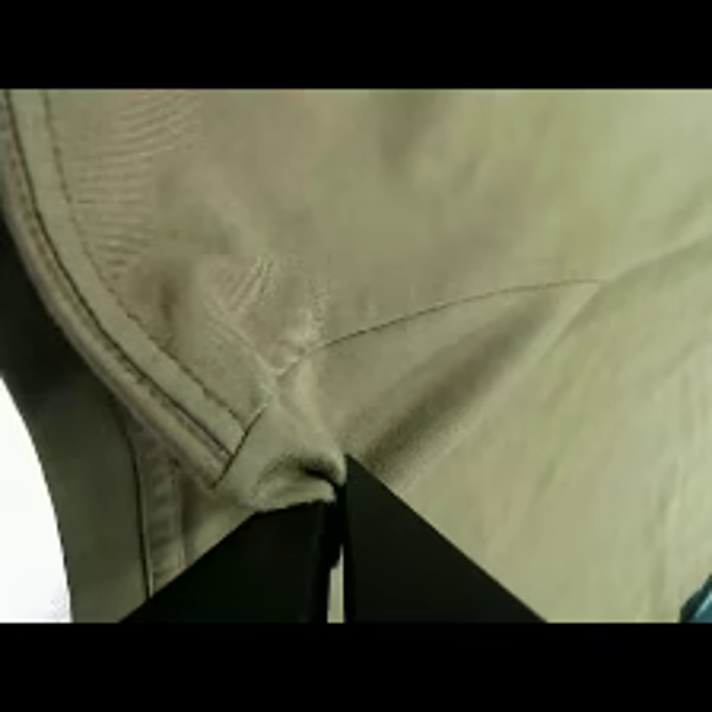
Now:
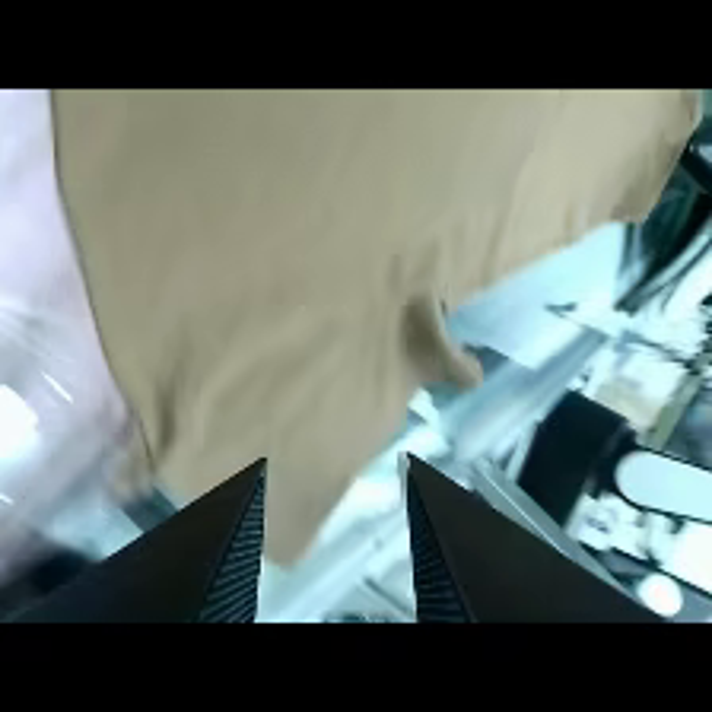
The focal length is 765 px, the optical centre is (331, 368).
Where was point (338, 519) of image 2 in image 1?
out of view
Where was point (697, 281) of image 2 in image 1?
out of view
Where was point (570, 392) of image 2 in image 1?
out of view
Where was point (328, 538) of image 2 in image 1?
out of view
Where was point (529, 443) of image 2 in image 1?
out of view
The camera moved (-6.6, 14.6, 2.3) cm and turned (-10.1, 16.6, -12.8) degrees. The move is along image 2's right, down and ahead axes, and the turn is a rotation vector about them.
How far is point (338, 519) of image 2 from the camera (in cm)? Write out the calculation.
Match in image 1: out of view, so can't triangulate
Estimated depth ~ 50.5 cm
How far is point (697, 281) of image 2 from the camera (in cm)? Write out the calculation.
Match in image 1: out of view, so can't triangulate
Estimated depth ~ 95.4 cm
